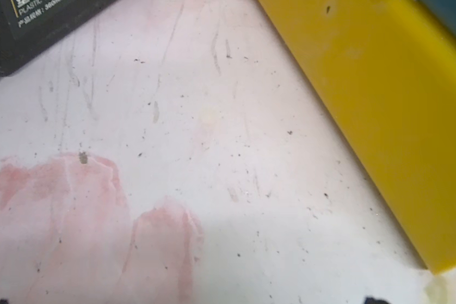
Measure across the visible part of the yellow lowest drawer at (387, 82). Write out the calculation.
Actual size ≈ 6.8 cm
Edges: (340, 129), (443, 28)
Apparent size = √((443 - 340)² + (129 - 28)²) = 144 px
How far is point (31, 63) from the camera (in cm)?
20.9
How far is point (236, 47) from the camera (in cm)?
23.1
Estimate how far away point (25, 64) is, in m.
0.202
